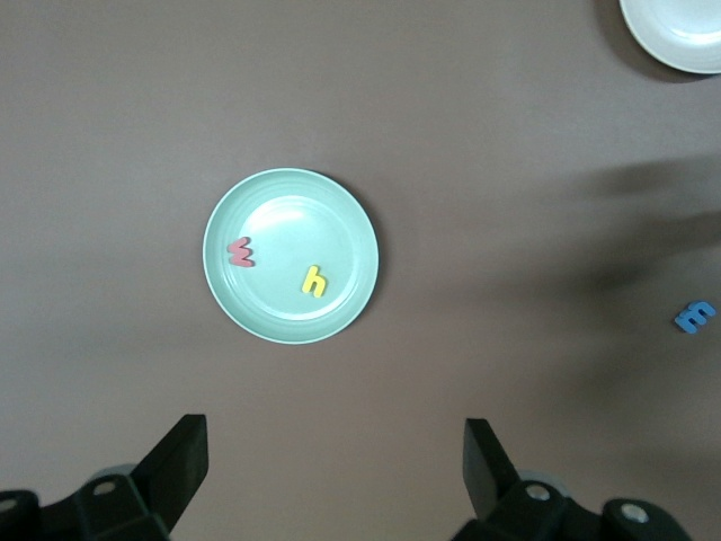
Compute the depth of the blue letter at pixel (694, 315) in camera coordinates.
49.3 centimetres

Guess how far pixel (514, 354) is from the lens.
52.2 centimetres

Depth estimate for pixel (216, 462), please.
57.6 centimetres

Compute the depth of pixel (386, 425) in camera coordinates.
55.0 centimetres

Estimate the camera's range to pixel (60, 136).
50.7 centimetres

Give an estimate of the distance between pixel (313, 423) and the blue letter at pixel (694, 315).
46.8 centimetres

